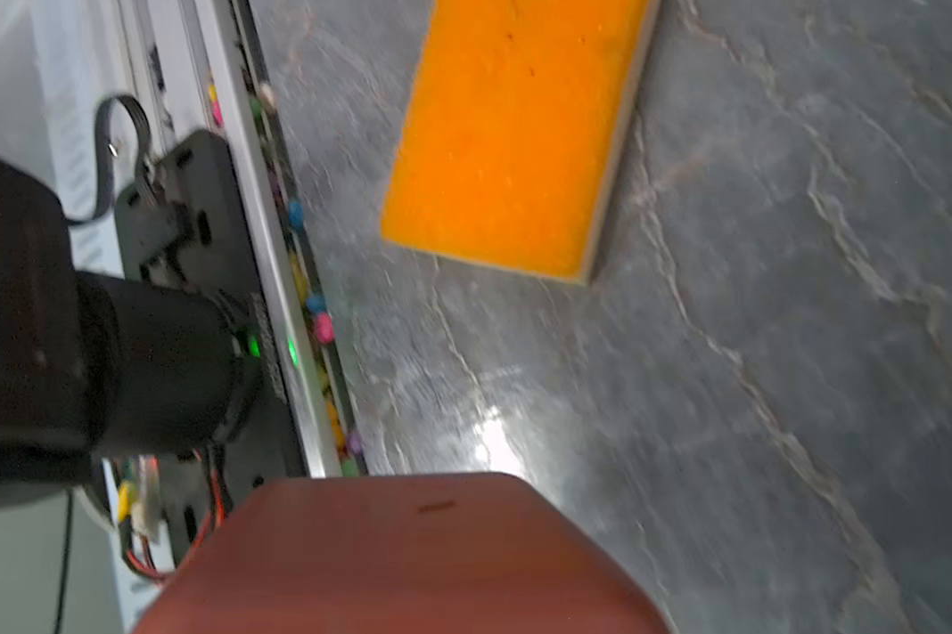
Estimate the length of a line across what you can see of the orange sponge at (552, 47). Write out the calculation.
Real size ≈ 6.6 cm
Opposite edges: (431, 19), (640, 68)
Size in pixels = √((640 − 431)² + (68 − 19)²) = 215 px
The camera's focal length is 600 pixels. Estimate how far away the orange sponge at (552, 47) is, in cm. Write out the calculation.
Distance = focal length × real size ÷ size in pixels = 600 × 6.6 ÷ 215 = 18.4 cm
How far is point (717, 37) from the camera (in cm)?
16.5
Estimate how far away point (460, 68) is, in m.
0.185
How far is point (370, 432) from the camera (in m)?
0.211
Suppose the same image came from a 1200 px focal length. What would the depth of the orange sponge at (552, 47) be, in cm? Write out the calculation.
Distance = focal length × real size ÷ size in pixels = 1200 × 6.6 ÷ 215 = 36.8 cm
